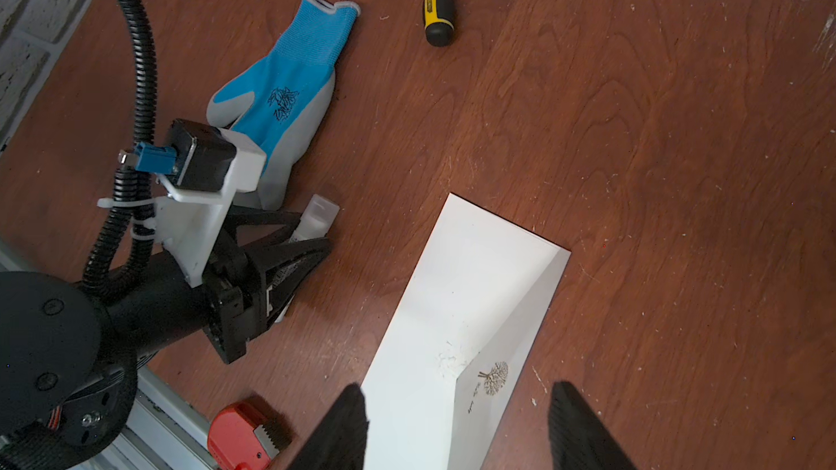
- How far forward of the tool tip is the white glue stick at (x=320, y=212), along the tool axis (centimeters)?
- 23.0 cm
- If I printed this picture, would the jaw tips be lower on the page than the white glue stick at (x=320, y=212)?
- yes
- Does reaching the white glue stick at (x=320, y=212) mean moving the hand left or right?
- left
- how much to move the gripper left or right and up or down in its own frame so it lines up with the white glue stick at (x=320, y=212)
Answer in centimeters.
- left by 11.7 cm, then down by 8.1 cm
